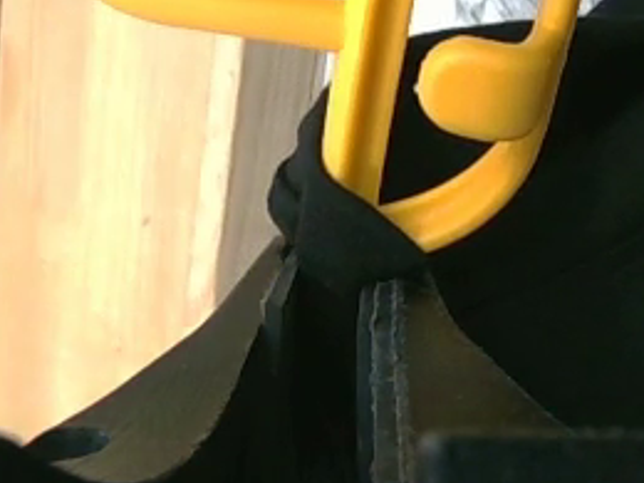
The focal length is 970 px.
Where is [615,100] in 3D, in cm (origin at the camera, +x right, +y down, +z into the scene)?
(5.0, -2.4, 16.1)

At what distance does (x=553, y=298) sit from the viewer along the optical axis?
0.571 ft

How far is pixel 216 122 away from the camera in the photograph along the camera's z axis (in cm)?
38.4

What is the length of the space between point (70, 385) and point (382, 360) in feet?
1.58

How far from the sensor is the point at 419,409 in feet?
0.27

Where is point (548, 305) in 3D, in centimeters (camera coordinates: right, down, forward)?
(4.1, 1.1, 17.4)

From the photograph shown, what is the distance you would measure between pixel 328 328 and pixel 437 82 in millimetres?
30

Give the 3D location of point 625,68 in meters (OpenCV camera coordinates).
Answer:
(0.051, -0.029, 0.159)

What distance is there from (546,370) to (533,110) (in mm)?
81

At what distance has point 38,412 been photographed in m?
0.57

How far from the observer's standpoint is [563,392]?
0.18 m

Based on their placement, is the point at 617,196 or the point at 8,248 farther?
the point at 8,248

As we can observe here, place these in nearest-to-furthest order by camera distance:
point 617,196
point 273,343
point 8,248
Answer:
point 273,343, point 617,196, point 8,248

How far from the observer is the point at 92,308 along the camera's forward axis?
527mm

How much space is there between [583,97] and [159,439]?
0.351 ft

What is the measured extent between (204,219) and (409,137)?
26.7 centimetres

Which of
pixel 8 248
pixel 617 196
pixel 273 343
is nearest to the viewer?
pixel 273 343

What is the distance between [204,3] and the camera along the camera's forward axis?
0.362 feet

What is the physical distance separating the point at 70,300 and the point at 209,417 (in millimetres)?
472

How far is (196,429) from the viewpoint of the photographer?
80 millimetres

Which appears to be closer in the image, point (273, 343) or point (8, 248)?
point (273, 343)

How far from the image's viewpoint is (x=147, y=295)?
0.50m
